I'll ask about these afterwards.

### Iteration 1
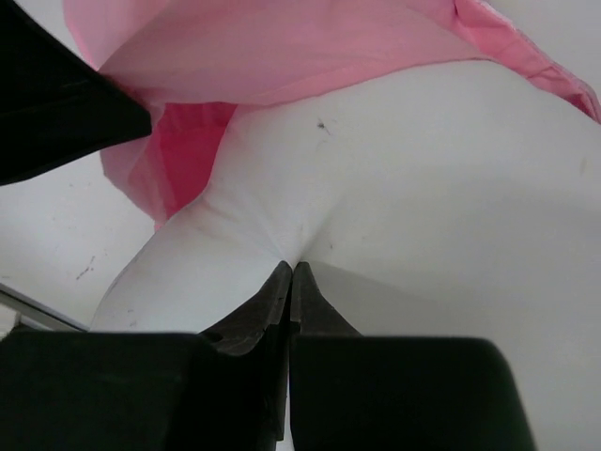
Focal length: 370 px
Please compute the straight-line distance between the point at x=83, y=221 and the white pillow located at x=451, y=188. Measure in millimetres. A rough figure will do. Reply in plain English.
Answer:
Around 427 millimetres, point to point.

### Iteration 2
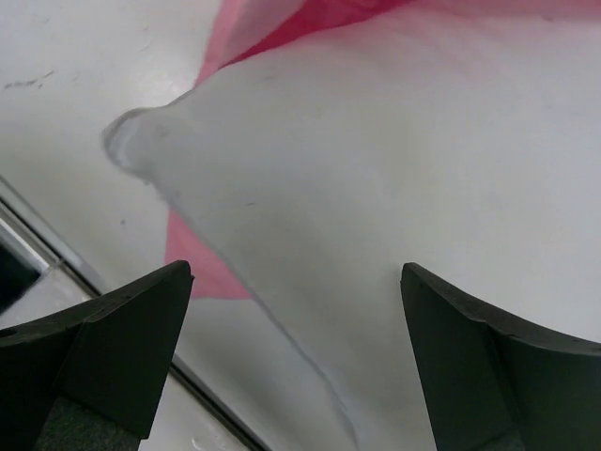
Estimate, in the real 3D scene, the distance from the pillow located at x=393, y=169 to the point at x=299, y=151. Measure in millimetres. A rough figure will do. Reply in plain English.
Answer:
I'd say 88 millimetres.
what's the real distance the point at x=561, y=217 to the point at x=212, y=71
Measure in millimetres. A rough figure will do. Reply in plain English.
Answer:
Around 361 millimetres.
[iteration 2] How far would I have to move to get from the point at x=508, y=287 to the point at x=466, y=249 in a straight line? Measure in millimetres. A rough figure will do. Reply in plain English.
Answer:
The distance is about 57 millimetres.
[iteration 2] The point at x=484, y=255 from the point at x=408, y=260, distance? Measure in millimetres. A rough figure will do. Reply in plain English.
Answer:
It's about 77 millimetres.
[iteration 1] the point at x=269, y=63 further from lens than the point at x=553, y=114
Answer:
no
